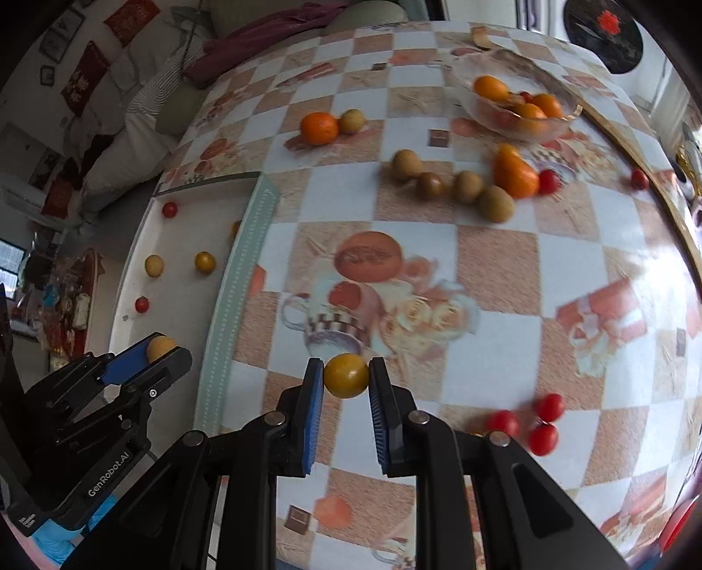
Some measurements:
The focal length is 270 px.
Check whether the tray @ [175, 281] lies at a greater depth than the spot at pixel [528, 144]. Yes.
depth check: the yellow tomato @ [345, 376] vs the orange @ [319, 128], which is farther The orange.
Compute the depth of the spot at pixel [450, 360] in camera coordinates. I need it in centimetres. 16.2 centimetres.
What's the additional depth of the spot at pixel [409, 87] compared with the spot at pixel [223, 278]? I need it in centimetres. 3.9 centimetres.
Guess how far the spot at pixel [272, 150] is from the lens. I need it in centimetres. 26.6 centimetres.
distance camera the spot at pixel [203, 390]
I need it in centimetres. 17.9 centimetres.
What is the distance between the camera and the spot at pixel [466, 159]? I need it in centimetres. 19.0 centimetres.
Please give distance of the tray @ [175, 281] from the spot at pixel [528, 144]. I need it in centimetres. 38.7 centimetres.
